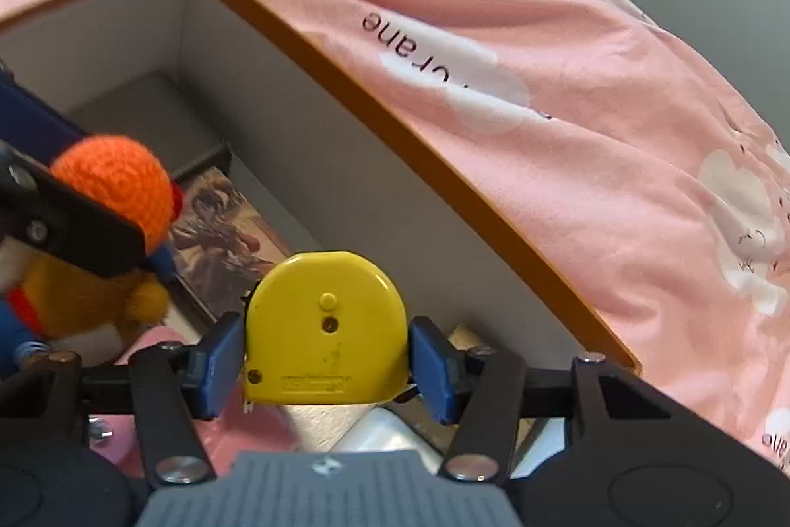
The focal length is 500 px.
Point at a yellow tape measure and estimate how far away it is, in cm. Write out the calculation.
Pixel: (327, 316)
Edges: (323, 252), (327, 403)
Apparent size = sqrt((327 - 323)^2 + (403 - 252)^2) = 151 px
True size ≈ 4.5 cm
Distance = focal length * true size / apparent size = 500 * 4.5 / 151 = 14.9 cm
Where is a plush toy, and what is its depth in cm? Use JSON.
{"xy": [63, 307], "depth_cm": 17.3}
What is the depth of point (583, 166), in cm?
33.3
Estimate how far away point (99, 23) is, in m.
0.224
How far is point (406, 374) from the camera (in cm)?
14.0
